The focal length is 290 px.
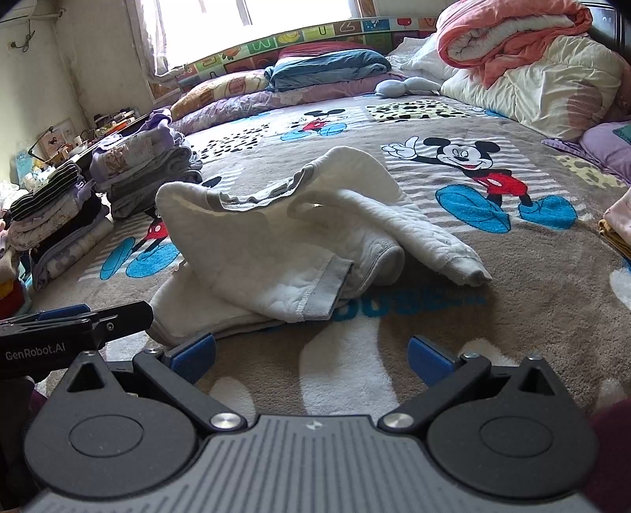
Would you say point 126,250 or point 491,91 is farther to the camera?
point 491,91

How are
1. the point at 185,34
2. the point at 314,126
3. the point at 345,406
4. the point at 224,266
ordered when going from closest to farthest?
the point at 345,406, the point at 224,266, the point at 314,126, the point at 185,34

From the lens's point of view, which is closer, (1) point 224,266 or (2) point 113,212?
(1) point 224,266

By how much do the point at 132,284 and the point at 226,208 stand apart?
0.785ft

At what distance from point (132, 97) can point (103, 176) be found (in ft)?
5.652

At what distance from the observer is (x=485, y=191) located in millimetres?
371

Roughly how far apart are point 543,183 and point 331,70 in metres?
1.143

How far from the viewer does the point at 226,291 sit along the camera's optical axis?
295mm

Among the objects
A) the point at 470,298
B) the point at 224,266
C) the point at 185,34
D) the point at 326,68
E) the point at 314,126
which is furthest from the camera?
the point at 185,34

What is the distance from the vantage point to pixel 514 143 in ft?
1.591

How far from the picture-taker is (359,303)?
10.90 inches

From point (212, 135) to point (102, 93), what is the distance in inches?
58.34

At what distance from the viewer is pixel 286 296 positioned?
0.264 m

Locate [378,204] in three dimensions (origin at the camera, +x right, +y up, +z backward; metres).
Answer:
(0.064, 0.060, -0.278)

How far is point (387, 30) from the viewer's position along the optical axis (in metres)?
1.286

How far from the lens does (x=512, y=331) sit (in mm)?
208

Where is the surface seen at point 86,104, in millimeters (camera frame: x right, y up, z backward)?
(-1822, 1307, -1565)

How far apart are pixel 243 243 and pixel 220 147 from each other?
728 mm

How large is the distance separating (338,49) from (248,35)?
2.077 ft

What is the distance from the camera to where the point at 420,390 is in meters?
0.201

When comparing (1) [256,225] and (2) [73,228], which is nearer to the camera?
(1) [256,225]

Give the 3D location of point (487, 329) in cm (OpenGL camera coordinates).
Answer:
(15.3, -5.5, -21.8)

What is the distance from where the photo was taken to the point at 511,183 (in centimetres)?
37.8
